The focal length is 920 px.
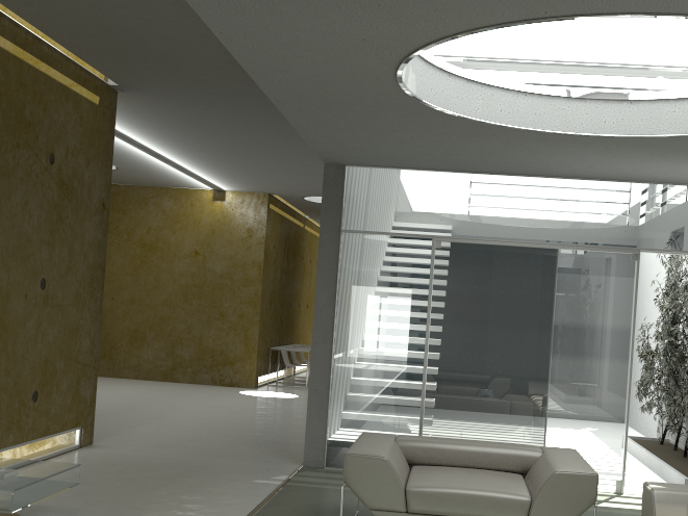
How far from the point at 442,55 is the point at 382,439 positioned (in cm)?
245

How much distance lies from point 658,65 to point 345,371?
12.8 ft

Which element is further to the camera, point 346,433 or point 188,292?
point 188,292

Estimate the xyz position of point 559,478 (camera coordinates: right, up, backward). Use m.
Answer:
(1.24, -1.26, -5.18)

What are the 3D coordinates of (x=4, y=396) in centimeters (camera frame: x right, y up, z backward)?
(-251, -103, -691)

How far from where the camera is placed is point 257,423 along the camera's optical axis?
35.7ft

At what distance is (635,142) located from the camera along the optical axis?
20.8 feet

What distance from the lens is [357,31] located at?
4.37 m

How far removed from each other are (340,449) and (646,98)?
397 centimetres

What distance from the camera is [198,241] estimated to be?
15.7 m

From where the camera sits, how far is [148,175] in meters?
14.6

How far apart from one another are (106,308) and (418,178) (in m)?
9.14

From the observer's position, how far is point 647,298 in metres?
12.7

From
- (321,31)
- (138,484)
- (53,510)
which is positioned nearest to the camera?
(321,31)

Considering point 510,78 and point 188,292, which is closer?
point 510,78

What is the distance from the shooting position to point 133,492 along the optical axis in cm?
658

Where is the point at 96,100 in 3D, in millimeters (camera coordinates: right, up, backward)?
(-2177, 1382, -8329)

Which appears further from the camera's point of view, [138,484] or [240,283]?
[240,283]

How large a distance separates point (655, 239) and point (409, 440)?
3208mm

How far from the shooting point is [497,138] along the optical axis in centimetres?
659

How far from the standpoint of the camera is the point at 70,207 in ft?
25.9

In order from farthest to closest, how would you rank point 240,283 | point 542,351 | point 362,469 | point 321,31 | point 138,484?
1. point 240,283
2. point 542,351
3. point 138,484
4. point 362,469
5. point 321,31

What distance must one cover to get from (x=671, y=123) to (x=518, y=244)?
7.19 ft
